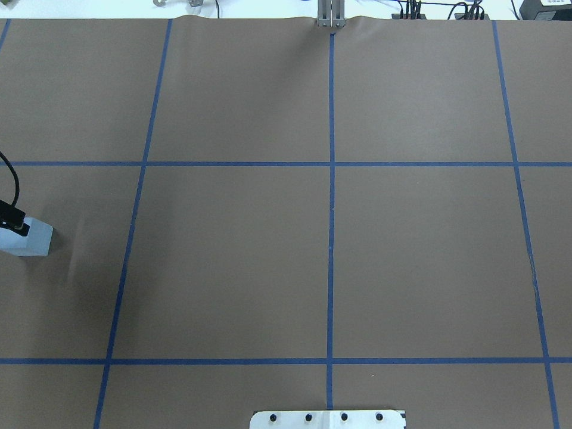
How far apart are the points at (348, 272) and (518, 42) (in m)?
0.71
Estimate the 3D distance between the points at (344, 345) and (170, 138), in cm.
58.0
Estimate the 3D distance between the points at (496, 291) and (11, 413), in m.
0.89
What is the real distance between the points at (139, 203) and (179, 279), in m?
0.19
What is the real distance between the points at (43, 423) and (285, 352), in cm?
42.2
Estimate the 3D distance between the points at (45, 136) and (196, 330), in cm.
56.0
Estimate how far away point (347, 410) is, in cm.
72.0
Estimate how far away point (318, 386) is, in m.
0.74
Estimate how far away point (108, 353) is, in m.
0.76
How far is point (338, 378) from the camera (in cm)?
74.9
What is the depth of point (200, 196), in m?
0.87
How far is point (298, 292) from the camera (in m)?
0.80
